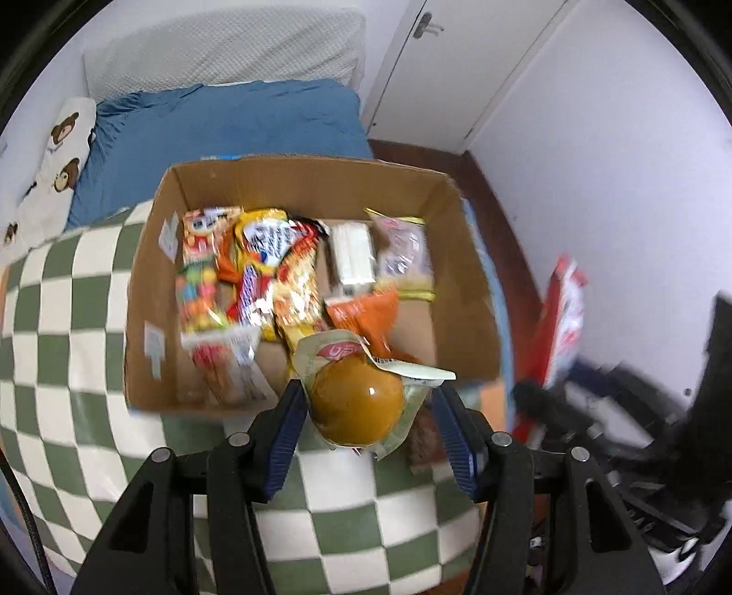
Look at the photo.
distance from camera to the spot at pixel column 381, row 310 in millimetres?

Depth: 294mm.

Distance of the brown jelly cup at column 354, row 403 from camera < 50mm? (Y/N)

N.

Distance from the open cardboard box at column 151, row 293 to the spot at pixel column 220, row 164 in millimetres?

I get 142mm.

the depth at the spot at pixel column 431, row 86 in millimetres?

1305mm or so.

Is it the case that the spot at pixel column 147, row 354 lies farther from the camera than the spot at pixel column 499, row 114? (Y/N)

N.

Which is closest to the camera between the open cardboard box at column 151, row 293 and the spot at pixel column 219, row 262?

The open cardboard box at column 151, row 293 is nearer the lens.

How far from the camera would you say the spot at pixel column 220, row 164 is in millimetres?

It's about 219mm away.

